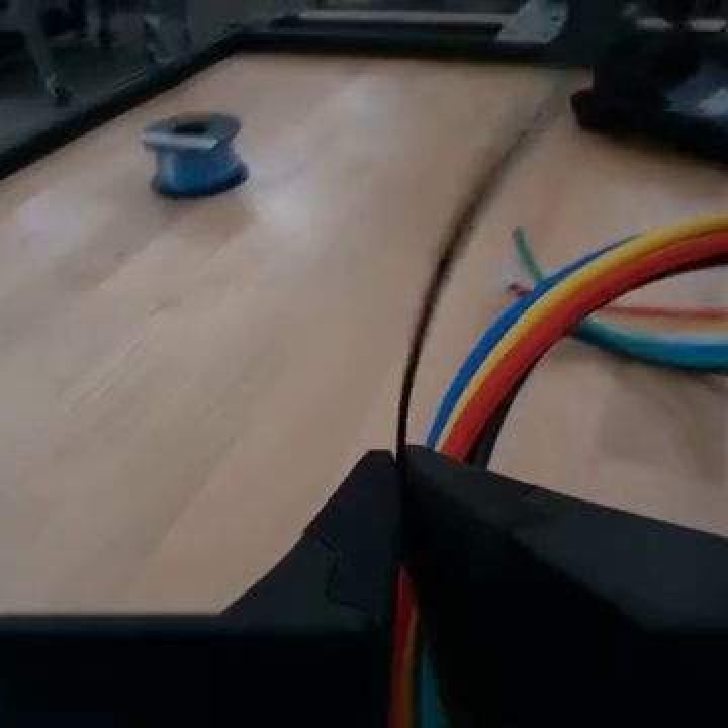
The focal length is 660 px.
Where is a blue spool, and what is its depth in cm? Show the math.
Location: (203, 168)
Opposite edges: (157, 161), (233, 148)
Span in pixels = sqrt((233 - 157)^2 + (161 - 148)^2) = 77 px
Physical span ≈ 4.9 cm
Depth = focal length * physical span / span in pixels = 660 * 4.9 / 77 = 42.0 cm
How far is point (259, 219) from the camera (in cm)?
39.5
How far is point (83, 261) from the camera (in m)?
0.371
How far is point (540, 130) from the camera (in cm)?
47.8
